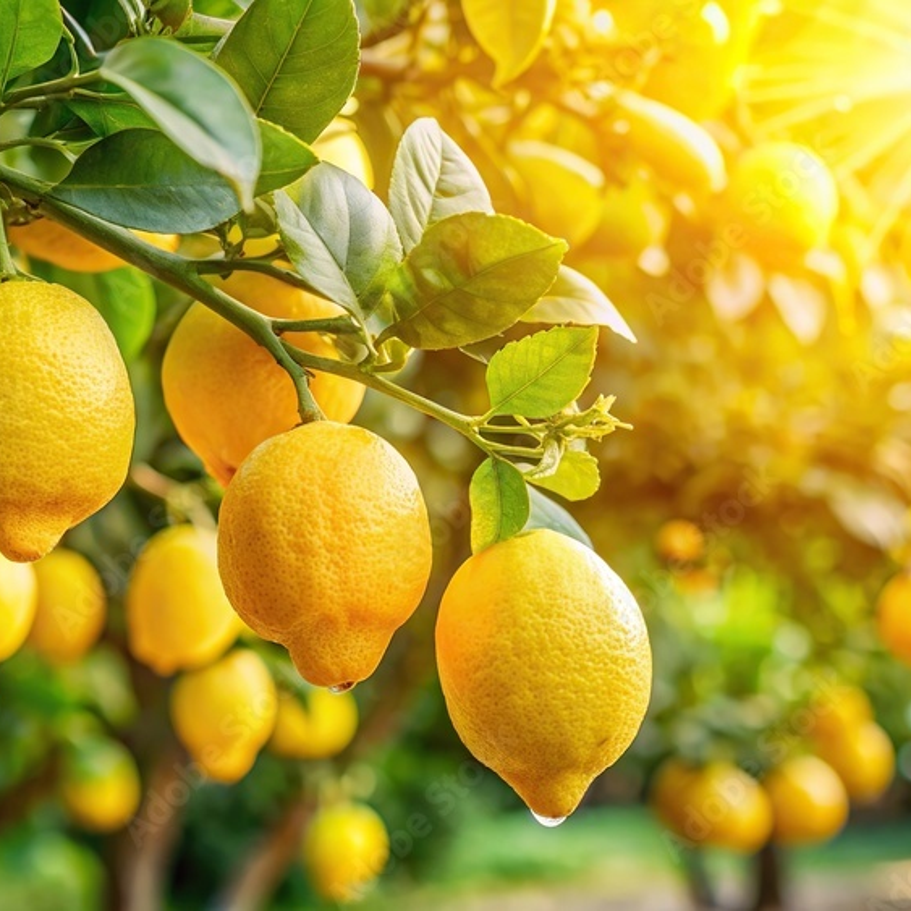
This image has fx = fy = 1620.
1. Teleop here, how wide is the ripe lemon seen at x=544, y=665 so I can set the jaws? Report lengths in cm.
I'd say 6.7 cm.
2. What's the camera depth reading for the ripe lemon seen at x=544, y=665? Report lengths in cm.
Its depth is about 51.8 cm.
